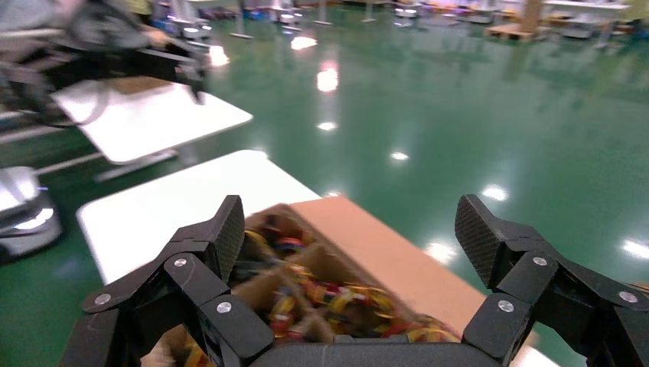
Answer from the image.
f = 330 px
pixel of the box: 306,284
